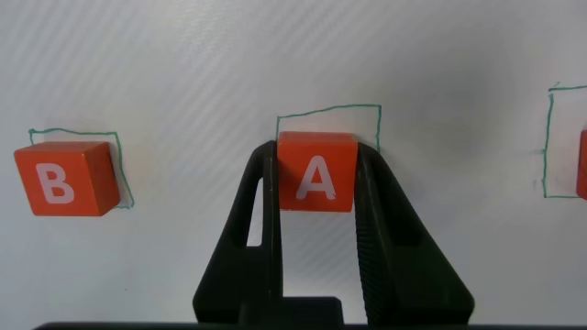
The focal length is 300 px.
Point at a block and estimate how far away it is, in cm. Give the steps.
Position in the image: (66, 170)
Edge pixels: (67, 142), (67, 214)
Size in pixels = 214 - 142 = 72 px
Actual size ≈ 3.0 cm
Distance = focal length × actual size / size in pixels = 300 × 3.0 / 72 = 12.5 cm
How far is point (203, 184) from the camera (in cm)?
13.2
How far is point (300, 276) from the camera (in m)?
0.145
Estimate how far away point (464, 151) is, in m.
0.121
